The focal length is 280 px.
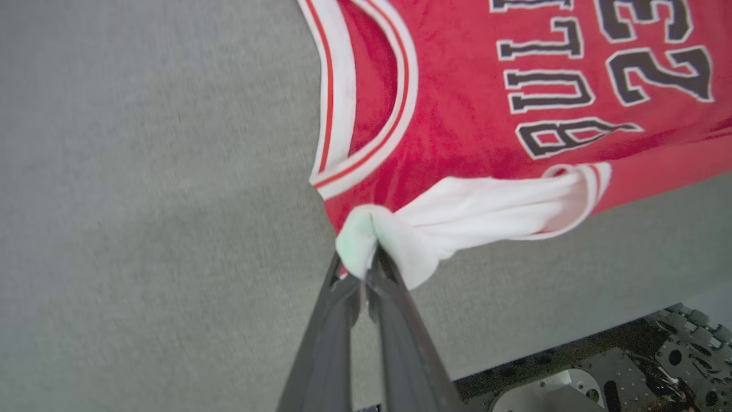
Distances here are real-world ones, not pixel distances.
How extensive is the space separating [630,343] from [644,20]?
0.436m

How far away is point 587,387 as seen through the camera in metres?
0.375

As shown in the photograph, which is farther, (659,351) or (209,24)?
(659,351)

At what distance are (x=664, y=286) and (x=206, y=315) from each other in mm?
342

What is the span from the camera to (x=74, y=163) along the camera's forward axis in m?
0.210

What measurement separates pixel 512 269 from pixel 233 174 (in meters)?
0.212

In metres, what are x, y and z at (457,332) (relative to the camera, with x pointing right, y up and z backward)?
(0.068, -0.101, -0.205)

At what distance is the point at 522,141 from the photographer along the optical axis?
0.196 m

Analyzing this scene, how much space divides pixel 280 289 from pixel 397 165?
11.5cm

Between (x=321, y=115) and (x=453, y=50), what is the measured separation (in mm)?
101

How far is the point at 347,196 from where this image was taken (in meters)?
0.187

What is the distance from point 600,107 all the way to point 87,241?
394 millimetres

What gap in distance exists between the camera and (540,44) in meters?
0.198

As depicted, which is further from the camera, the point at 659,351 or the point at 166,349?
the point at 659,351

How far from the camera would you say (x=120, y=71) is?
21.2 cm

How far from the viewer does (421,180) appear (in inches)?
7.35

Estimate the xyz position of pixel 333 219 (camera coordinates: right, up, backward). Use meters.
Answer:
(-0.021, -0.016, -0.189)

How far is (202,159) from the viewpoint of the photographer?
0.196m

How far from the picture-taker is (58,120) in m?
0.216

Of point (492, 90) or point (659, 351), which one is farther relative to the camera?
point (659, 351)

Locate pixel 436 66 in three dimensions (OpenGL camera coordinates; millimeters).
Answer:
(49, 88, -191)
